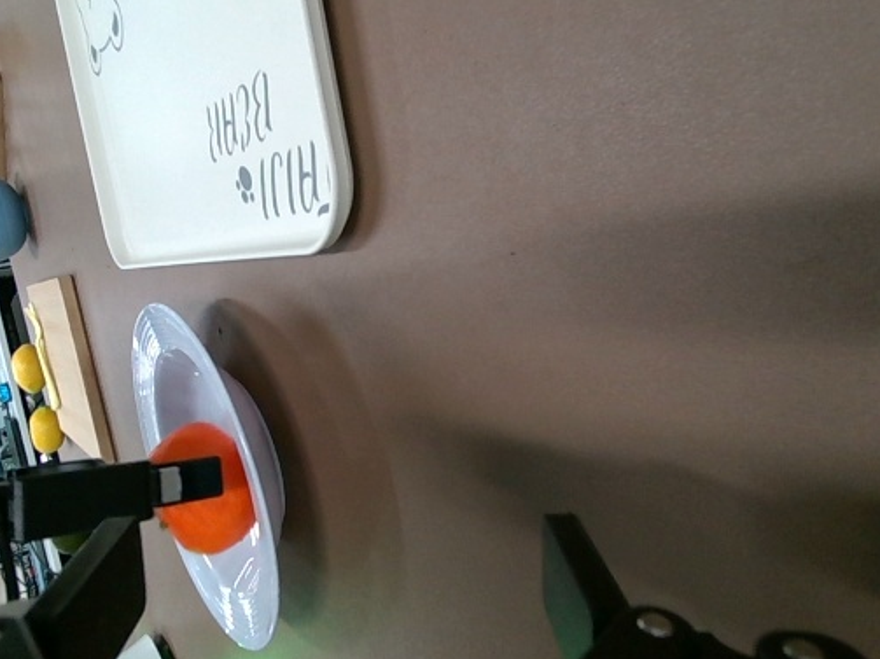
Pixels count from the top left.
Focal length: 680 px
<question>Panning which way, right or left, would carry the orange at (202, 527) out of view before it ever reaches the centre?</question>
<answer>right</answer>
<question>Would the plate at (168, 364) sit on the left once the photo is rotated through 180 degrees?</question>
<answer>no</answer>
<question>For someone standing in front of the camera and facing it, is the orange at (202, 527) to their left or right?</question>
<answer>right</answer>
